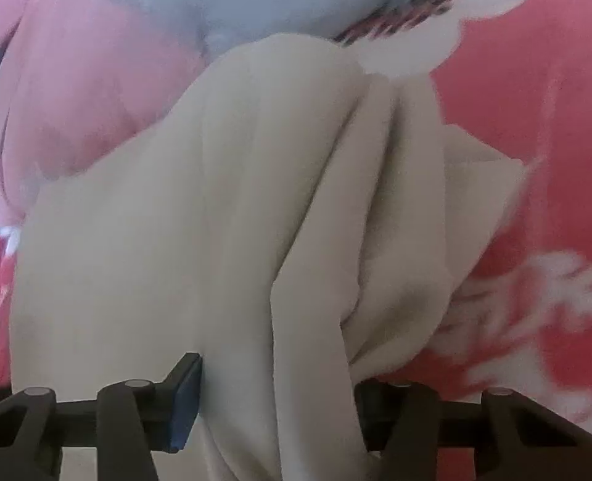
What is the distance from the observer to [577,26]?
20.6 cm

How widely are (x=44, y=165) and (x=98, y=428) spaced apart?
0.483 m

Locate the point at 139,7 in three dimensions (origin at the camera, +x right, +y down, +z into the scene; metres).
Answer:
(-0.140, -0.216, 0.369)

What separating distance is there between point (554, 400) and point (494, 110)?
146 mm

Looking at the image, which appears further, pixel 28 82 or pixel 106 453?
pixel 28 82

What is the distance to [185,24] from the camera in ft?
1.190

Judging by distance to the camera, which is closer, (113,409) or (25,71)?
(113,409)

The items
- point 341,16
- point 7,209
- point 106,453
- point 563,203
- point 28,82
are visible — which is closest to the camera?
point 106,453

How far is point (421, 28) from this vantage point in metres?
0.290

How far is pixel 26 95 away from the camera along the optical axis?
451 millimetres

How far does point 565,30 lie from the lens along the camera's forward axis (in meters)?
0.211

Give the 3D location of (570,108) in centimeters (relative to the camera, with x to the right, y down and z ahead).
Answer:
(13.1, -6.3, 18.5)

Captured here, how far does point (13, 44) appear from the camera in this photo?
484 millimetres

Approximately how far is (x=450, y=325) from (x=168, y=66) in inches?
13.31

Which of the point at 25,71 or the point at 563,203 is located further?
the point at 25,71

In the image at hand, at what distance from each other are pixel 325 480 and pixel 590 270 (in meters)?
0.124

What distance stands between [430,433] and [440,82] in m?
0.225

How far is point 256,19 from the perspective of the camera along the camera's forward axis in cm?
34.4

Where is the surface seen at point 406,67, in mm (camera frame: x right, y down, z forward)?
(72, -111, 277)

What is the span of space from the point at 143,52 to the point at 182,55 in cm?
4.2

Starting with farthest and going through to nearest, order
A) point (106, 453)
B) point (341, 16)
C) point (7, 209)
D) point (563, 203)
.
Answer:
point (7, 209), point (341, 16), point (563, 203), point (106, 453)

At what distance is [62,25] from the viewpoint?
0.429 meters

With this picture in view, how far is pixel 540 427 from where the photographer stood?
0.073m
